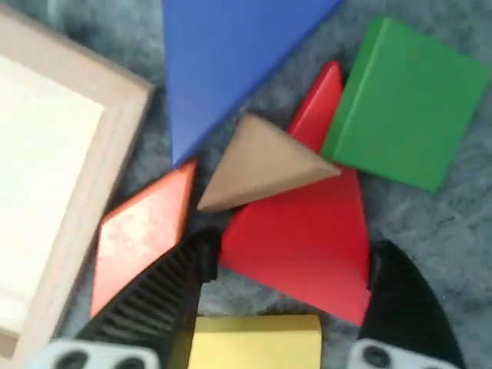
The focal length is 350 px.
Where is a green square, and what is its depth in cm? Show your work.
Location: (403, 104)
Opposite edges: (379, 175), (434, 38)
Apparent span = sqrt((434 - 379)**2 + (175 - 38)**2) = 148 px
Actual span ~ 3.5 cm
Depth = focal length * actual span / apparent span = 350 * 3.5 / 148 = 8.3 cm
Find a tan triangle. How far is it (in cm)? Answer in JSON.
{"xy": [261, 164], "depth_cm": 8.7}
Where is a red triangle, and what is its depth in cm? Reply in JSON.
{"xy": [300, 246], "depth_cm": 10.9}
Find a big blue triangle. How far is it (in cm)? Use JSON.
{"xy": [231, 62], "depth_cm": 8.7}
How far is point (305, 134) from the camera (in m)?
0.095
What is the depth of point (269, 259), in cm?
11.1
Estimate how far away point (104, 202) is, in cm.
10.2
